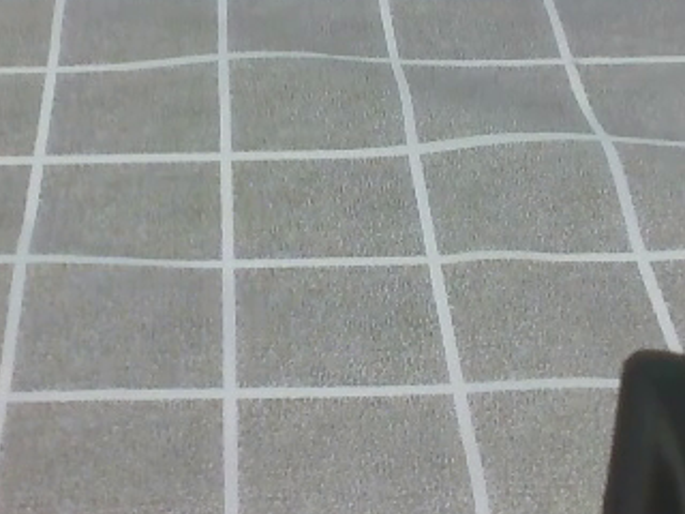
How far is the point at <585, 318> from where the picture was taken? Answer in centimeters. 27.6 cm
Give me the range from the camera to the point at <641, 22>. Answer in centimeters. 35.3 cm
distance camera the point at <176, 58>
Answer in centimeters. 35.0 cm
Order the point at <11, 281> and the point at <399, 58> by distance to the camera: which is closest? the point at <11, 281>
